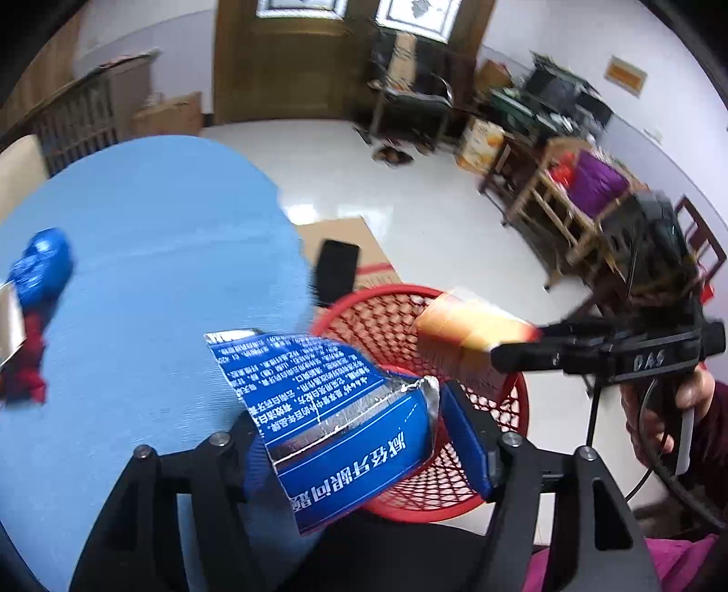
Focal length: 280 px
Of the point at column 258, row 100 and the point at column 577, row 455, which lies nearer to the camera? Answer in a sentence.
In the comparison between the point at column 258, row 100 and the point at column 577, row 455, the closer to the camera is the point at column 577, row 455.
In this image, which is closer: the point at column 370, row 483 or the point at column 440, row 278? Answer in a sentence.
Of the point at column 440, row 278 and the point at column 370, row 483, the one nearer the lens is the point at column 370, row 483.
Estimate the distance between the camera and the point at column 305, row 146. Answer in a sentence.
The image puts the point at column 305, row 146 at a depth of 171.9 cm.
